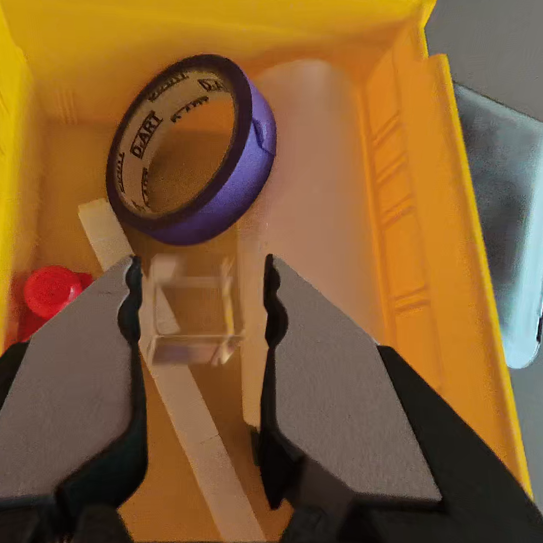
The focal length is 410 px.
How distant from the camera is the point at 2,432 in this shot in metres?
0.063

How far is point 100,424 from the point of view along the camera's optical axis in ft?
0.222

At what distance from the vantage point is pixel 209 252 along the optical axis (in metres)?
0.243

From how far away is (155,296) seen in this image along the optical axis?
0.213 metres

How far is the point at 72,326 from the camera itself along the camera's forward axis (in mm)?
90

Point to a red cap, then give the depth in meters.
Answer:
(50, 292), 0.187 meters

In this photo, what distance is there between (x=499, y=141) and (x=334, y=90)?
18.0cm

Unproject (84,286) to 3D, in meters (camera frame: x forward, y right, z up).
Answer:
(0.199, -0.099, -0.008)

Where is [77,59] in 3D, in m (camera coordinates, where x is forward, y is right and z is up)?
(0.211, -0.106, 0.113)

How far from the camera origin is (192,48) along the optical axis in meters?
0.219

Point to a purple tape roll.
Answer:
(194, 150)

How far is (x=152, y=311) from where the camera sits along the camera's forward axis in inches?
8.27

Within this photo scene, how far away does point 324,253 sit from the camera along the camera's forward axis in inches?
7.74

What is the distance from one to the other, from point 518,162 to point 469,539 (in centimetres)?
33.9

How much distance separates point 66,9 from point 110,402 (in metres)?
0.200
